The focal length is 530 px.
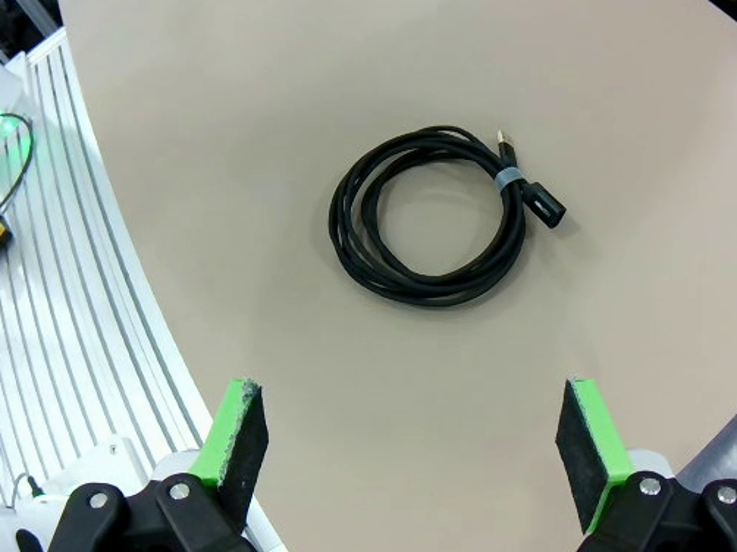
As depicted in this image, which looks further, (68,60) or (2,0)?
(2,0)

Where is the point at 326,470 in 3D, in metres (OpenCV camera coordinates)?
(-0.028, 0.125, 0.325)

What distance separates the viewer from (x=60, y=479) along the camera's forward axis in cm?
49.2

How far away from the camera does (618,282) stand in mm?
334

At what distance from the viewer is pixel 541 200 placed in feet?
1.110

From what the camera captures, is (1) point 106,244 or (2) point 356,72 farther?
(1) point 106,244

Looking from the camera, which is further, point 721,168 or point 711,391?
point 721,168

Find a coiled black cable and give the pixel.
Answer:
[345, 220]

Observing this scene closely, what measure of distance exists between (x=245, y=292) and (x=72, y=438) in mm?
337

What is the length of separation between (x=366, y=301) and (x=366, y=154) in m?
0.110

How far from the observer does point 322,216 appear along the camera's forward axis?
39.5 cm

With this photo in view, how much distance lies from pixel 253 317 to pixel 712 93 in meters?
0.425

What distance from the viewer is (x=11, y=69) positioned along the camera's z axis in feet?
2.700

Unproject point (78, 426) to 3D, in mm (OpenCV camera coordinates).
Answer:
(-333, 173, 530)

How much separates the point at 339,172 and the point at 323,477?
0.740 feet

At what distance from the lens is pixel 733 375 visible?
11.55 inches

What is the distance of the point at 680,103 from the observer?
376 millimetres

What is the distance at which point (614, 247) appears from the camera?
1.127ft
